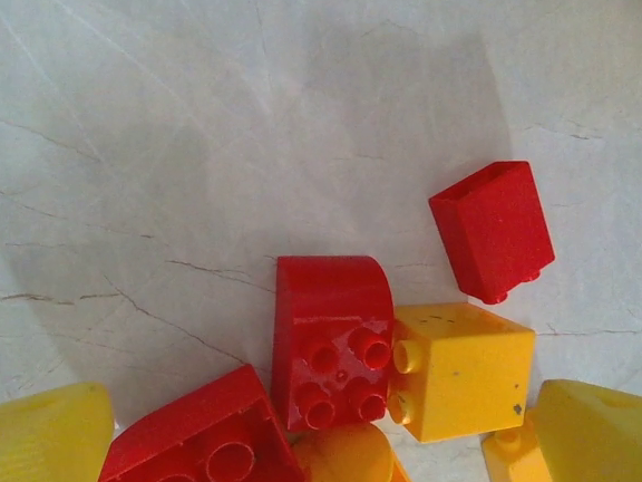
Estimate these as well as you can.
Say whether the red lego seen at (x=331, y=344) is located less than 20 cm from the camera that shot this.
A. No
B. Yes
B.
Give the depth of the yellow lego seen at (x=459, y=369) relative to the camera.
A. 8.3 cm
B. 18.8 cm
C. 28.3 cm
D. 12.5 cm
D.
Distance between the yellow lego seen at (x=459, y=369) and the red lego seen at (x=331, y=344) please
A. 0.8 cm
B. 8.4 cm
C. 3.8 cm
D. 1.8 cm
C.
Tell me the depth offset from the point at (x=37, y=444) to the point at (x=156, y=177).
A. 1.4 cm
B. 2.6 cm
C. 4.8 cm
C.
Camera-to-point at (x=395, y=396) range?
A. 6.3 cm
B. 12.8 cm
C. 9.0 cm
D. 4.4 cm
B.
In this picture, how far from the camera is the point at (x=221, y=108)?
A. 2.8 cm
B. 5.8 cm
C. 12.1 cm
C.
